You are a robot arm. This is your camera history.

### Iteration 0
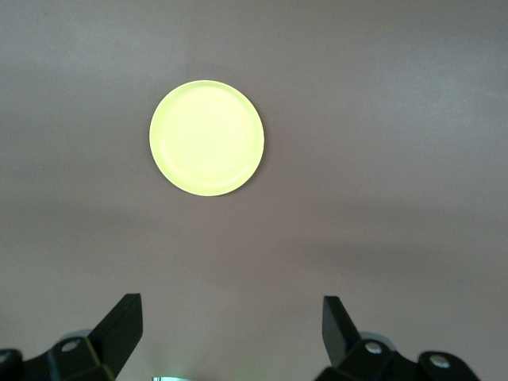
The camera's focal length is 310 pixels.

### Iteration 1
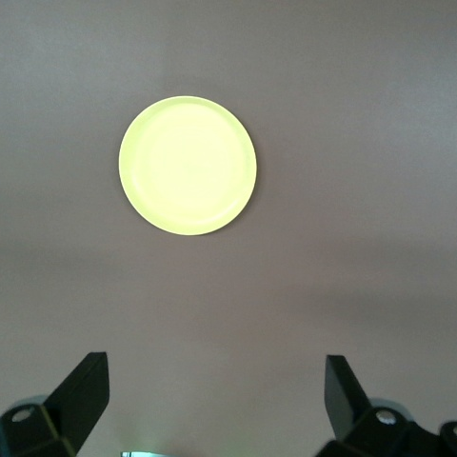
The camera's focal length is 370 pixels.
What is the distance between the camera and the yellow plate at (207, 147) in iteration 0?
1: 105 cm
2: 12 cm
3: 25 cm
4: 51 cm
4: 51 cm
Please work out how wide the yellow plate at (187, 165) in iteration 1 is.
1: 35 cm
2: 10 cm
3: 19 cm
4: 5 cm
3: 19 cm
